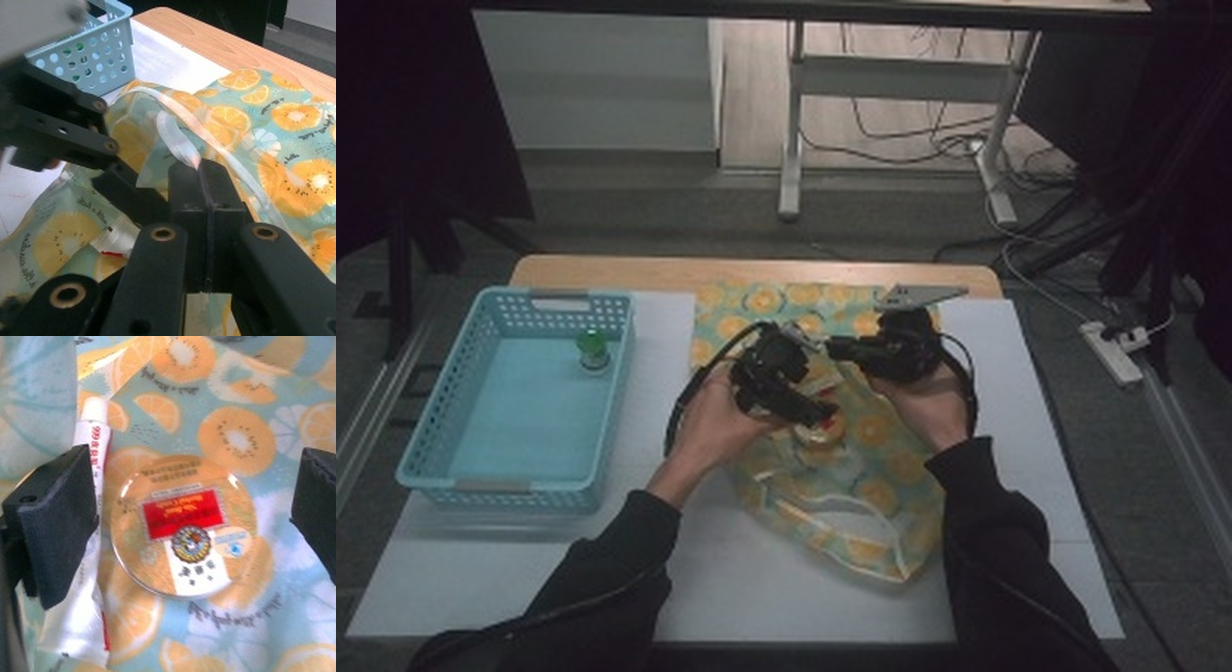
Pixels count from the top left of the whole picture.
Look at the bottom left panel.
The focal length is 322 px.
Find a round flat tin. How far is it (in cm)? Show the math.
Position in the image: (182, 535)
Edges: (111, 527), (255, 527)
Apparent span = 255 − 111 = 144 px
Real span ≈ 6.8 cm
Depth = focal length × real span ÷ apparent span = 322 × 6.8 ÷ 144 = 15.2 cm
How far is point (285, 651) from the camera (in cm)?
15.6
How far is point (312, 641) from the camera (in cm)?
15.7
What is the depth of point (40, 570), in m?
0.079
